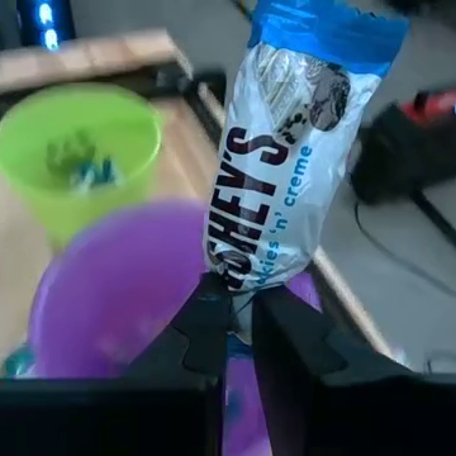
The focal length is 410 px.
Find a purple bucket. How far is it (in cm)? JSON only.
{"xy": [120, 280], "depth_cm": 32.9}
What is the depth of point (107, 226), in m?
0.291
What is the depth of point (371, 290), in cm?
141.3
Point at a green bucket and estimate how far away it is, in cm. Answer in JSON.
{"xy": [98, 114], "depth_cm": 43.0}
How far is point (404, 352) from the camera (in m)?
1.277
